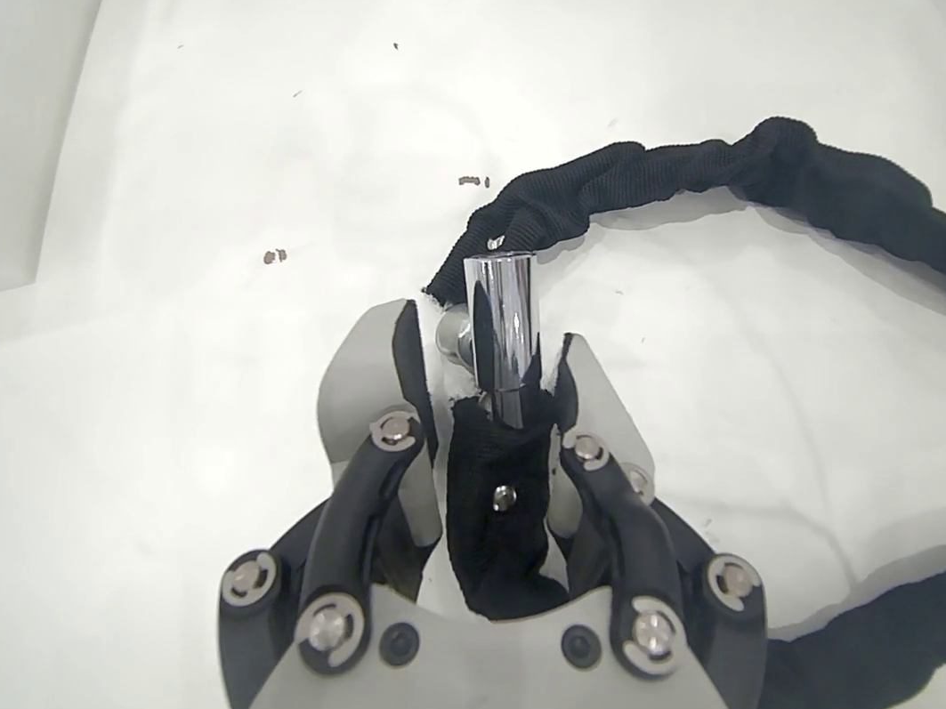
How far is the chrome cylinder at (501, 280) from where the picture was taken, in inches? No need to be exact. 5 in
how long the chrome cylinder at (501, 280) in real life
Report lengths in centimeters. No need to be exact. 5 cm
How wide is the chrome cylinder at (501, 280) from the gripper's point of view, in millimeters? 18 mm
